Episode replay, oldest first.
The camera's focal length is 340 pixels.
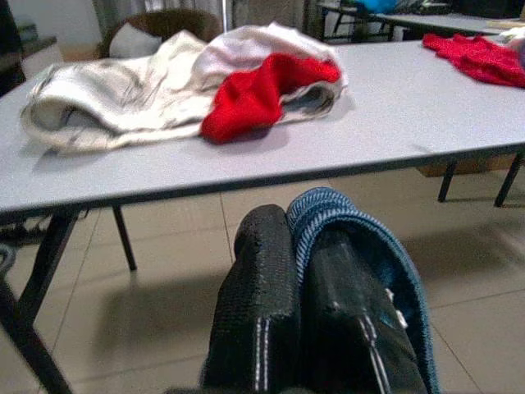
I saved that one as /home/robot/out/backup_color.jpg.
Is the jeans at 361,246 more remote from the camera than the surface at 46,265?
no
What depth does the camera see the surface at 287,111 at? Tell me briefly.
Roughly 0.483 m.
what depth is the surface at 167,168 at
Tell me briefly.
Looks like 0.367 m.
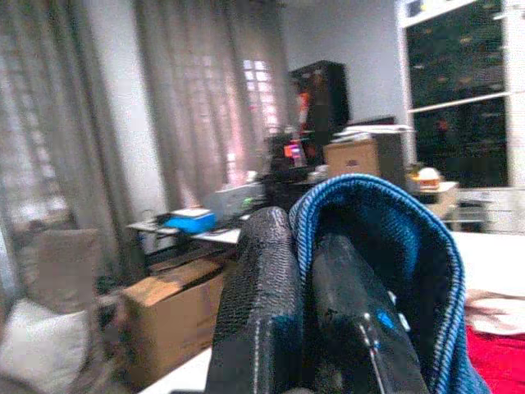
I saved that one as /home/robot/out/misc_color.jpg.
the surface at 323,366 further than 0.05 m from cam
yes
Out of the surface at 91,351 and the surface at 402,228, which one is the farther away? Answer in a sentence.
My answer is the surface at 91,351.
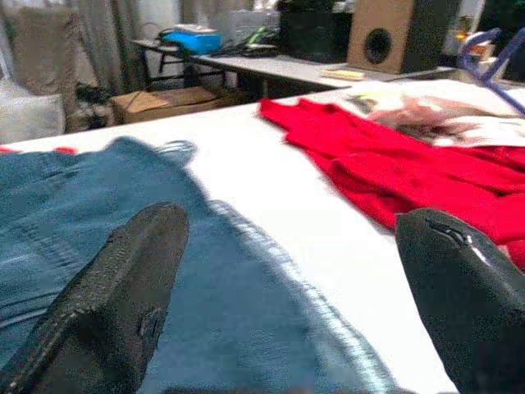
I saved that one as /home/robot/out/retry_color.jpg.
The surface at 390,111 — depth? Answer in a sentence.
It's roughly 0.532 m from the lens.
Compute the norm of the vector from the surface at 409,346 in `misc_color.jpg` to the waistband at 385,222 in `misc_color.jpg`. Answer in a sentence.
It comes to 0.032 m.
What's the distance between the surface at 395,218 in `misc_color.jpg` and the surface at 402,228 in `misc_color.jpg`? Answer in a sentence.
I'd say 0.003 m.
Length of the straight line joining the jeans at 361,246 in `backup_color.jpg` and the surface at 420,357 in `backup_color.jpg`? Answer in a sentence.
That's roughly 0.026 m.
